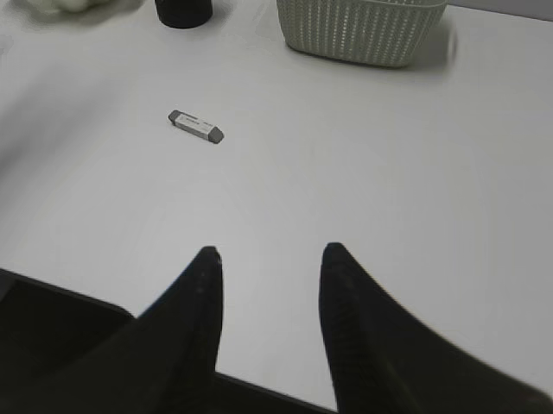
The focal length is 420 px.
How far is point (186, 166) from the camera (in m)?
0.433
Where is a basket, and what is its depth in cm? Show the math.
Position in the image: (369, 32)
Edge pixels: (283, 33), (427, 33)
Size in the image = 427 - 283 = 144 px
Physical size ≈ 16.9 cm
Distance = focal length * physical size / size in the image = 420 * 16.9 / 144 = 49.3 cm
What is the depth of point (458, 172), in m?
0.432
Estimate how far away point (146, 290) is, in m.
0.357
